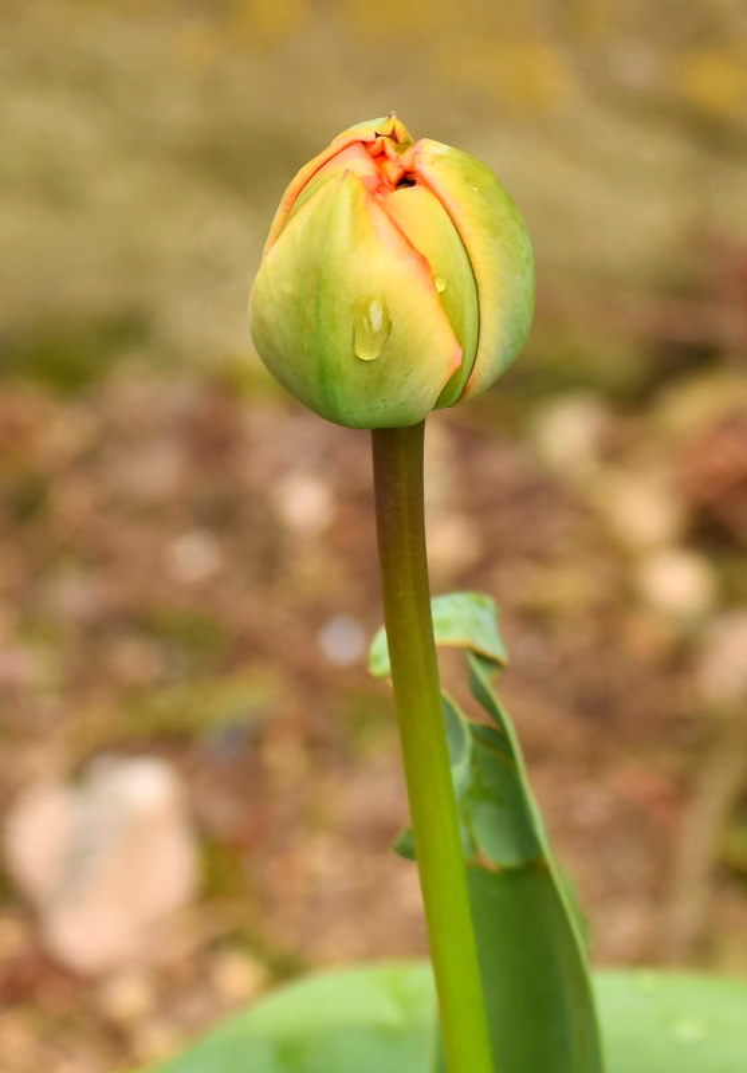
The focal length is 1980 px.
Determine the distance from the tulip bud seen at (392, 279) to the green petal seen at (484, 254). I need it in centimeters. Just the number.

1.7

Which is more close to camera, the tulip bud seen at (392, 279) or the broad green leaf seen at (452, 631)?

tulip bud

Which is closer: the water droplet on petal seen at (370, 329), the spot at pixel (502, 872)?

water droplet on petal seen at (370, 329)

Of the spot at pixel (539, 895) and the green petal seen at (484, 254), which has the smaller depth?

green petal seen at (484, 254)

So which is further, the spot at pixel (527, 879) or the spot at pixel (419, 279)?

spot at pixel (527, 879)

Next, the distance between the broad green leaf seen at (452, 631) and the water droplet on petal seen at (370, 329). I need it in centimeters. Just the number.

10.0

